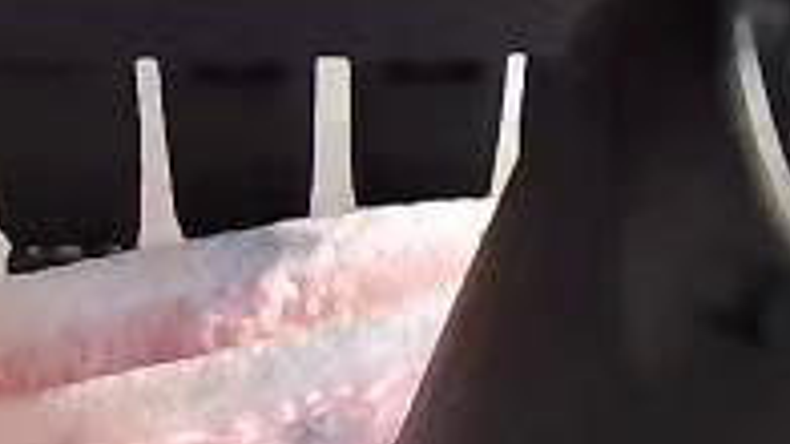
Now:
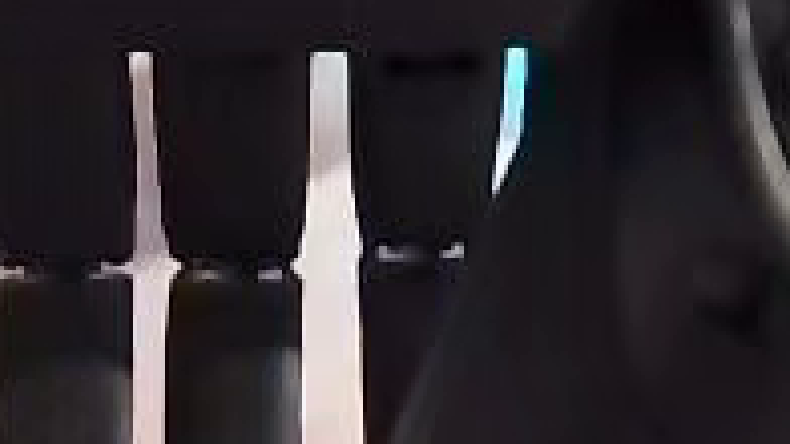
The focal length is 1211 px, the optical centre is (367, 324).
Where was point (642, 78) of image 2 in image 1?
on the gripper
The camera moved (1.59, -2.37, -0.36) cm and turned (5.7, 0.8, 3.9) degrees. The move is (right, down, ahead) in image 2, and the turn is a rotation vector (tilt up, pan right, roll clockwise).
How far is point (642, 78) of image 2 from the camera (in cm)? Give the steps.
Same point in image 1: it moves with the camera, so can't triangulate
Depth by eye ~ 12.9 cm
